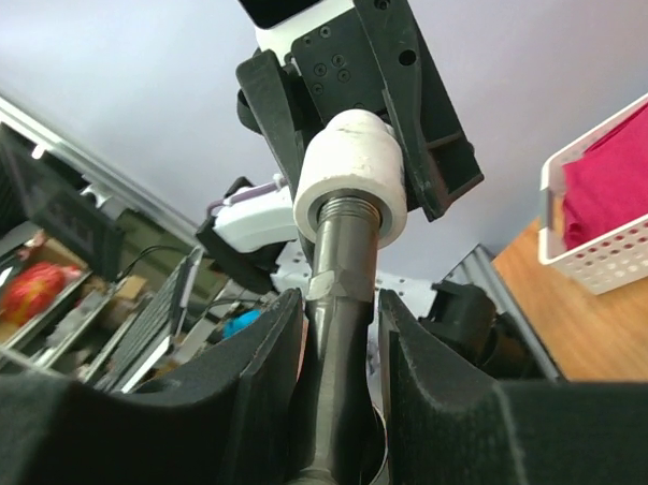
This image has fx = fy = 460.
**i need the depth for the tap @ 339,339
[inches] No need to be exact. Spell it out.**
five inches

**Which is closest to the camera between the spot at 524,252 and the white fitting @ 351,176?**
the white fitting @ 351,176

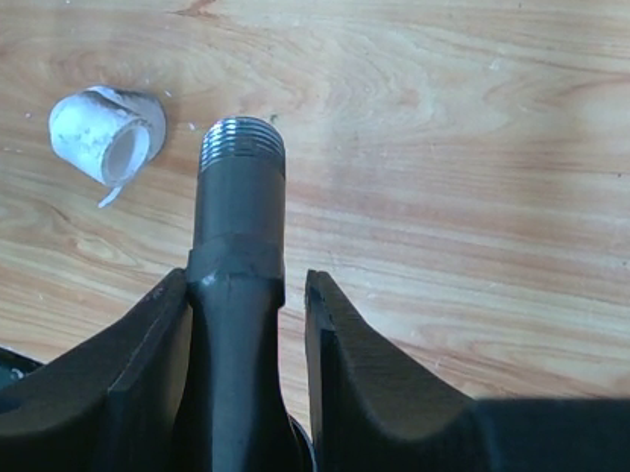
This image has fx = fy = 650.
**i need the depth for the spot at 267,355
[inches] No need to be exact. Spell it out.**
five inches

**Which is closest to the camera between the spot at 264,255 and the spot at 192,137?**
the spot at 264,255

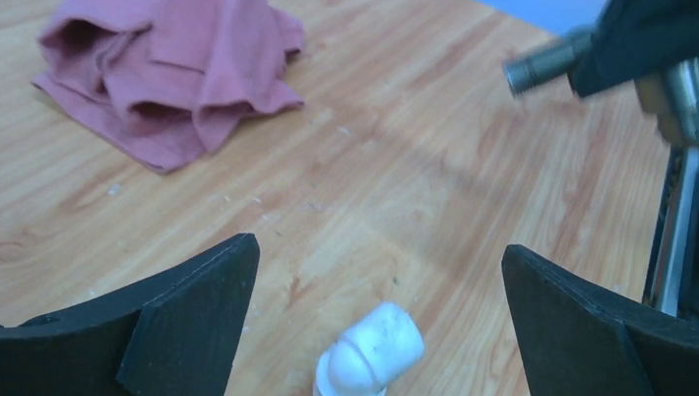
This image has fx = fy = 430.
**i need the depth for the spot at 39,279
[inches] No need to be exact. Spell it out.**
ten inches

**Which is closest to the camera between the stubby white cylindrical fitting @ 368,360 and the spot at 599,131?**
the stubby white cylindrical fitting @ 368,360

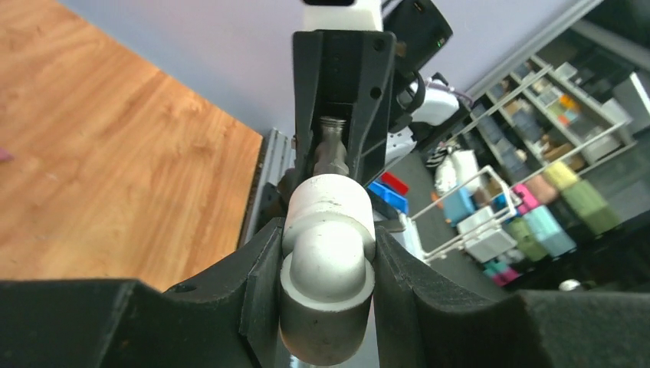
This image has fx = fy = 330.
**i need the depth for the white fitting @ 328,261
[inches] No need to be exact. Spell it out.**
four inches

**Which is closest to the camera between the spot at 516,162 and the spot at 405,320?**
the spot at 405,320

